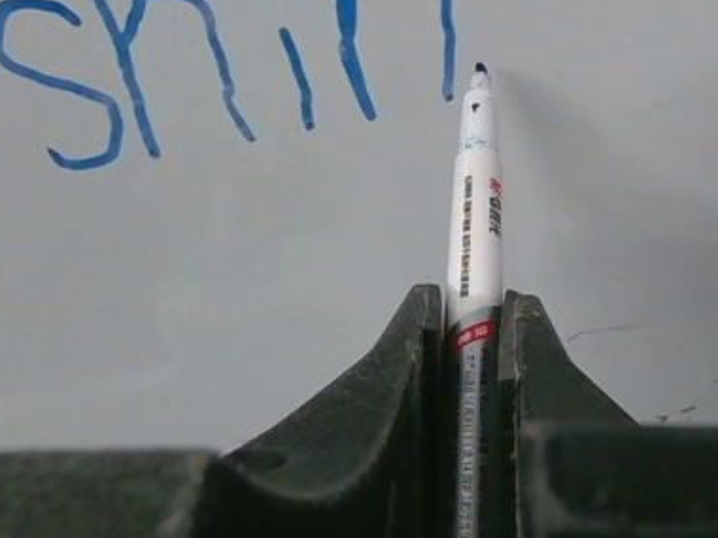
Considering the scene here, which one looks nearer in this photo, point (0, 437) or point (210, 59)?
point (210, 59)

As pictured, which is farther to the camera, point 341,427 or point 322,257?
point 322,257

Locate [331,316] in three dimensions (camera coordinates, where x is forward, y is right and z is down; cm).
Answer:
(25.7, -0.7, 1.4)

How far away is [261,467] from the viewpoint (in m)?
0.079

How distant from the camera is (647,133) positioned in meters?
0.215

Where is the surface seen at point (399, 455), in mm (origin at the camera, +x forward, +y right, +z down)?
(85, 4, 19)

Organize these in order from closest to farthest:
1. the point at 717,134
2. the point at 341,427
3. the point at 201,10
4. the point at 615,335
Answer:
the point at 341,427 < the point at 201,10 < the point at 717,134 < the point at 615,335

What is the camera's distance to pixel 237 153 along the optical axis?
21.9 centimetres

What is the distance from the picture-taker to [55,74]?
20.4 cm

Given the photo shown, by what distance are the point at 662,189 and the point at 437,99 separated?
0.074 m

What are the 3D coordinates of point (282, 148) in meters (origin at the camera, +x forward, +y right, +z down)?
(0.218, -0.019, -0.031)

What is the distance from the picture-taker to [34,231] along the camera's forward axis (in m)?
0.233

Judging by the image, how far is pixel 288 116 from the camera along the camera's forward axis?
0.212 metres

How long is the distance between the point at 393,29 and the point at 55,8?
0.246 ft

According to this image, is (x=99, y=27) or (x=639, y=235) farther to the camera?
(x=639, y=235)

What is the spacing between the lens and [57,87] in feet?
0.677

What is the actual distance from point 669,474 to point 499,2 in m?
0.176

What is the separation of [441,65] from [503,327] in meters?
0.098

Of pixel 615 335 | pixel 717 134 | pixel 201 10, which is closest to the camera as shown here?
pixel 201 10

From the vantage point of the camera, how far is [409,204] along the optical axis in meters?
0.230

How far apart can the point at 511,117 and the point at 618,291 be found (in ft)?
0.251

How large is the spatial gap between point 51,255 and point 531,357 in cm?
16.6

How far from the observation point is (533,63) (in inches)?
7.94
